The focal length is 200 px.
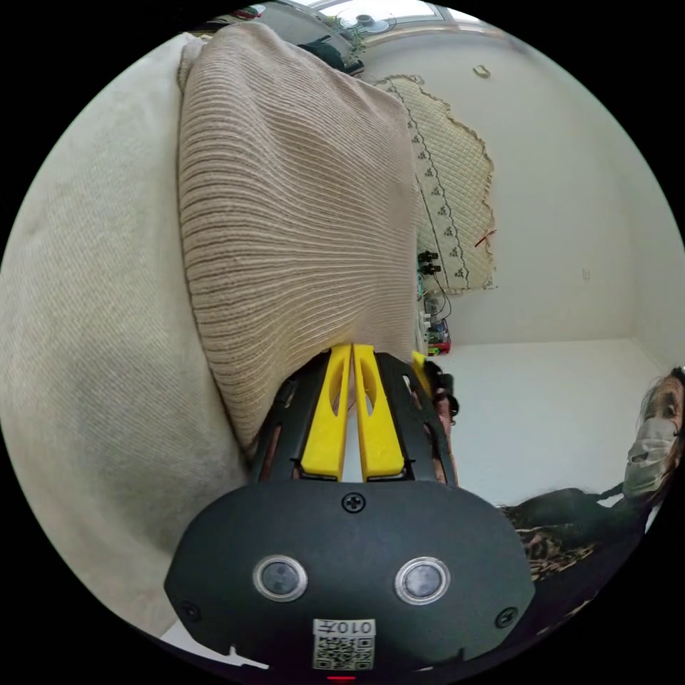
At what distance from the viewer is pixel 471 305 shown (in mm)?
1736

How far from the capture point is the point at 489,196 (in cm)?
114.1

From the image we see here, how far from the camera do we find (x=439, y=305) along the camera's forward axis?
6.100ft

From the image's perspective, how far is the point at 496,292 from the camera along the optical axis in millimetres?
1558

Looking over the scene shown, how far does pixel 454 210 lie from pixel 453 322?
108.7 cm

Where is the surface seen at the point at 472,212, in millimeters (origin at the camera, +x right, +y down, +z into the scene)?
(1059, -1147, 1249)

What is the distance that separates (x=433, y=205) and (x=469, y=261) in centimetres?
57.1

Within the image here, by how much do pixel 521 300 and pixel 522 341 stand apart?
452 mm

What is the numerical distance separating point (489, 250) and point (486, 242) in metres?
0.078

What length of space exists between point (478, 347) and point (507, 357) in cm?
35.2

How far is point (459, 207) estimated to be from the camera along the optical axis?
1268 mm

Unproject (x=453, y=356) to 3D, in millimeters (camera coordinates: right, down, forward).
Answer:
(1075, 71, 1840)

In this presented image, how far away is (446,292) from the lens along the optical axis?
177.0cm

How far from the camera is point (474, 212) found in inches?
48.90

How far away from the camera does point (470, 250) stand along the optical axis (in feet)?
4.619

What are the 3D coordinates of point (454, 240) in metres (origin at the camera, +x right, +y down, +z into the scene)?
(0.928, -0.920, 1.414)

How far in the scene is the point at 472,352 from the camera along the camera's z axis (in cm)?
178.9

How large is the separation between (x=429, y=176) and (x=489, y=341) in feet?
5.596
